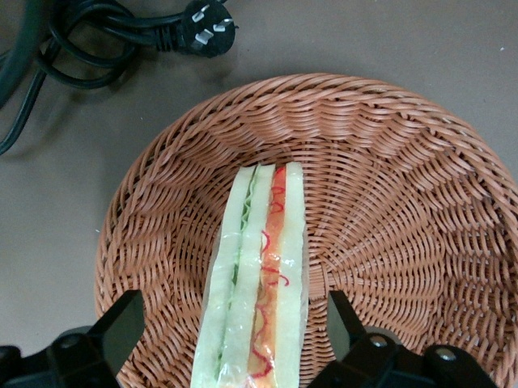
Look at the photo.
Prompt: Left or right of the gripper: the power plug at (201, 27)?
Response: My answer: left.

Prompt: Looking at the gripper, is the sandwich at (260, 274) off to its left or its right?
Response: Confirmed: right.

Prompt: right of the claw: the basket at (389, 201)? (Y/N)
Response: Y

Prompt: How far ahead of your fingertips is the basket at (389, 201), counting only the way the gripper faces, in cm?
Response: The basket at (389, 201) is 7.7 cm ahead.

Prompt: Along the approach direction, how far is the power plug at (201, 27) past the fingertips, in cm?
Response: It's 7.1 cm.

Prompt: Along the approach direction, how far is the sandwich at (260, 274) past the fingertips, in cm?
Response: Close to 0.8 cm.

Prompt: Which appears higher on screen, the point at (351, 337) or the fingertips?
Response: In the picture, the fingertips appear higher than the point at (351, 337).

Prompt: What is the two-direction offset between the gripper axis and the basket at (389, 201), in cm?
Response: It's 10.9 cm right and 3.8 cm up.

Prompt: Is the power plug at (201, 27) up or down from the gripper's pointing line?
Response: Move up.

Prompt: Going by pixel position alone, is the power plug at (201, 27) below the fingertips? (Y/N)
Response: N.

